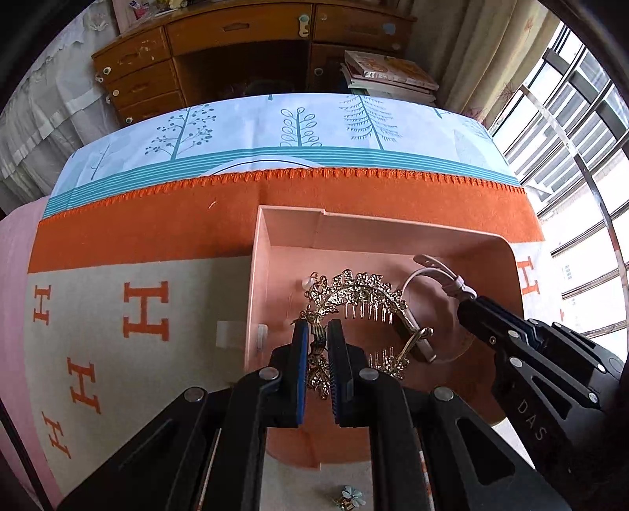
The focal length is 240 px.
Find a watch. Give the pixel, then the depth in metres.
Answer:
(432, 263), 0.156 metres

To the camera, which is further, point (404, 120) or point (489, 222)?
point (404, 120)

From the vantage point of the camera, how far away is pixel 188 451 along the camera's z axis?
0.043 m

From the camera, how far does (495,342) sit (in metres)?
0.101

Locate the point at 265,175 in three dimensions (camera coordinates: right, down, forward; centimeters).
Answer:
(-4.0, -7.6, 18.9)

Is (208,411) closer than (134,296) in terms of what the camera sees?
Yes

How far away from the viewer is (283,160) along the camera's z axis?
0.198 meters

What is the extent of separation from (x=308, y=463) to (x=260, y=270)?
0.103 metres

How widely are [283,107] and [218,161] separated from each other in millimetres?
103

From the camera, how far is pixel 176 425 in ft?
0.170

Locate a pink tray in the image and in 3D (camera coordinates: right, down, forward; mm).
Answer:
(392, 226), at (46, -23, 133)

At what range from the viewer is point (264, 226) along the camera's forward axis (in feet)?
0.439

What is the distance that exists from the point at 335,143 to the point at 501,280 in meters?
0.188

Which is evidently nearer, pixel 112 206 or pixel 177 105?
pixel 112 206

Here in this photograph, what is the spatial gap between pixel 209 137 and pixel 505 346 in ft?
0.958

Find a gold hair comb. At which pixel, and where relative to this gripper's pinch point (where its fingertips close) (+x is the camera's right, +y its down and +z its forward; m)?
(362,287), offset (0.028, -0.023, 0.005)

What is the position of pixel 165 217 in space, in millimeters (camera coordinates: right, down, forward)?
(-123, -41, 172)

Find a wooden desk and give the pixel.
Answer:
(236, 47)

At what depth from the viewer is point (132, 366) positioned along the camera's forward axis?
13.1 cm

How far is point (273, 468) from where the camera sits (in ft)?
0.388

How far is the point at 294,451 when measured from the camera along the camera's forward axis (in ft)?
0.310
